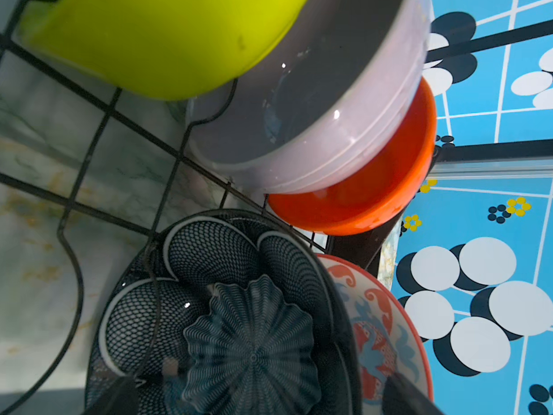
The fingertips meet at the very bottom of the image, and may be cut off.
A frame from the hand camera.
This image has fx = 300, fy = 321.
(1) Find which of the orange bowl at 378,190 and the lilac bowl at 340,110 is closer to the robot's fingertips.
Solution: The lilac bowl
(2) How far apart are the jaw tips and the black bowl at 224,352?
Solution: 2.1 in
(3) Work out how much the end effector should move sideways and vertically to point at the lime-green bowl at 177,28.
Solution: 0.7 in left; 3.7 in up
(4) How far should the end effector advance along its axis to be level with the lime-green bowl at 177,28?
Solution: 0.9 in
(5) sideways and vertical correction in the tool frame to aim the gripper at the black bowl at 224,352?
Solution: 0.6 in left; 1.2 in down
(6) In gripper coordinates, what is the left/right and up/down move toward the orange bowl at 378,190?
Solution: 2.6 in right; 1.2 in up
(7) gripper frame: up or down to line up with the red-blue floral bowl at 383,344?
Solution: Down
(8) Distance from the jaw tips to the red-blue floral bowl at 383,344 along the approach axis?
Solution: 2.4 in
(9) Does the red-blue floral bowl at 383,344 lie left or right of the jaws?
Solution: Right
